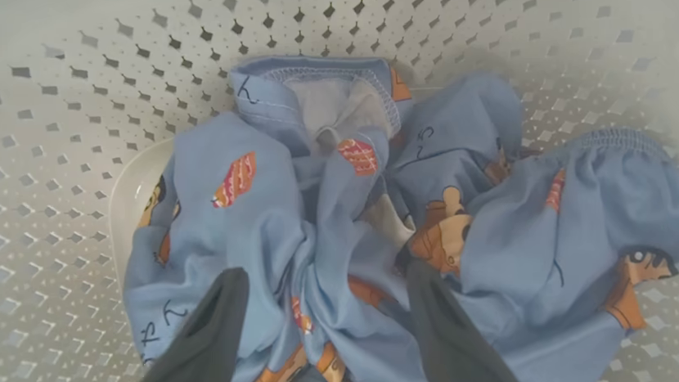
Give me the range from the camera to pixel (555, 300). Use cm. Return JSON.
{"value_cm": 14.9}
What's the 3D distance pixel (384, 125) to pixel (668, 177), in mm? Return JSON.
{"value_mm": 116}
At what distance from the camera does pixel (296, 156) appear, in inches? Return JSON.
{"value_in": 7.0}
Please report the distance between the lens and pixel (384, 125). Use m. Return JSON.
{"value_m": 0.198}
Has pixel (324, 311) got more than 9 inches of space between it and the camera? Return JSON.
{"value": false}
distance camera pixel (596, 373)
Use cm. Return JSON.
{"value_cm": 15.4}
